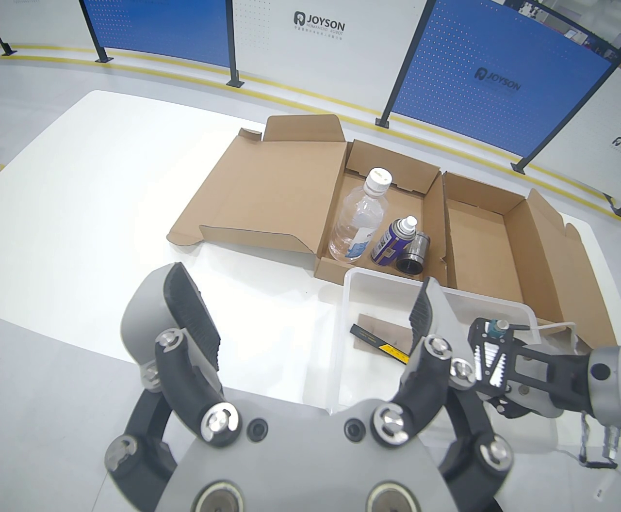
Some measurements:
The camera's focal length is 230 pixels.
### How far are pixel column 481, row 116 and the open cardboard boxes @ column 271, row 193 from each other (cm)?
252.6 cm

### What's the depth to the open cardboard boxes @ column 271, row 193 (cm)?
44.9 cm

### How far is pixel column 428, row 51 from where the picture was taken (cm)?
167.9 cm

